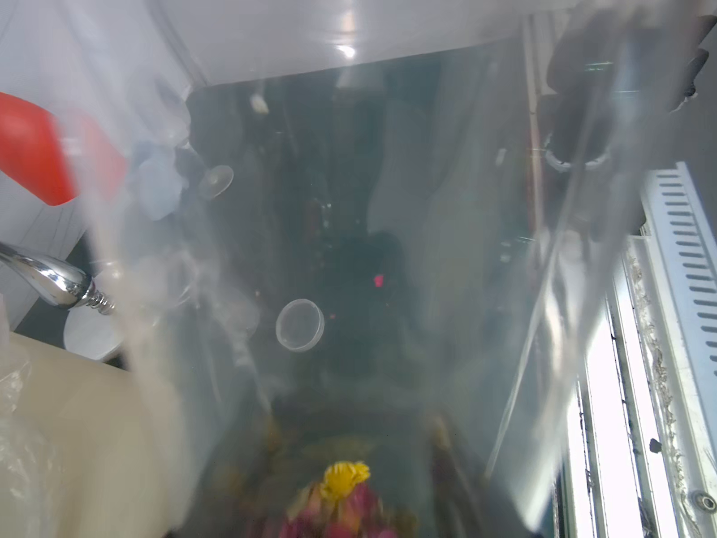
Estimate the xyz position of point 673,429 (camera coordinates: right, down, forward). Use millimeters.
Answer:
(232, 111, 232)

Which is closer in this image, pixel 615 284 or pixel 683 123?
pixel 615 284

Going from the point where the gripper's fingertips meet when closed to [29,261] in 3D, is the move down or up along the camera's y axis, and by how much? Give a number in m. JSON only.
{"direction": "up", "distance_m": 0.054}

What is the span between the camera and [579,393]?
10.09 inches

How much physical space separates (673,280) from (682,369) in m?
0.07

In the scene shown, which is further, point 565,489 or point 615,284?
point 615,284

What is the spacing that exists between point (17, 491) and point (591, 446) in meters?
0.34

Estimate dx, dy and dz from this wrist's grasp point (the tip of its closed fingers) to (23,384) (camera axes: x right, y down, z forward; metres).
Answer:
(-0.160, 0.005, 0.046)

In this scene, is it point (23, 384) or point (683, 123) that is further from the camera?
point (683, 123)

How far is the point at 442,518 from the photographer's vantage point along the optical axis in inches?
2.96

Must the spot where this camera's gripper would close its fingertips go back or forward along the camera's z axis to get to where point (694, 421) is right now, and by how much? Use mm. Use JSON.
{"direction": "forward", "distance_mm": 136}

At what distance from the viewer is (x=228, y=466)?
0.244 feet

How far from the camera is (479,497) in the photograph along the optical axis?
0.214 ft

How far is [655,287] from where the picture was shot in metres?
0.28

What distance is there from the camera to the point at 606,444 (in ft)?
0.78

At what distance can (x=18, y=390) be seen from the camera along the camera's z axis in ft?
0.44

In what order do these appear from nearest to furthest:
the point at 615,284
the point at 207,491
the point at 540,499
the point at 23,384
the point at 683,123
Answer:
the point at 207,491
the point at 23,384
the point at 540,499
the point at 615,284
the point at 683,123

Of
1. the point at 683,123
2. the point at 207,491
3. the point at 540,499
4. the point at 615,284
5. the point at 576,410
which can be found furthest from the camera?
the point at 683,123

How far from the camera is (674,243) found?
0.29 m

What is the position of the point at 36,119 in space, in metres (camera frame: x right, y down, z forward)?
(-0.334, -0.145, 0.298)

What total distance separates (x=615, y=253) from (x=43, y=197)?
0.58m

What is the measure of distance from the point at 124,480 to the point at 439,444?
21.4cm

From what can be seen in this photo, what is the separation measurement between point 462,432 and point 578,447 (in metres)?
0.12

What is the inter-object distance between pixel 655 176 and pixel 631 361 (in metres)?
0.19

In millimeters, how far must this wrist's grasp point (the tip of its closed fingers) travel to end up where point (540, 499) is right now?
221

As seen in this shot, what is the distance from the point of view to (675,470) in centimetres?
22.2

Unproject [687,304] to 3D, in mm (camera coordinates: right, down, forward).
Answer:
(280, 28, 267)
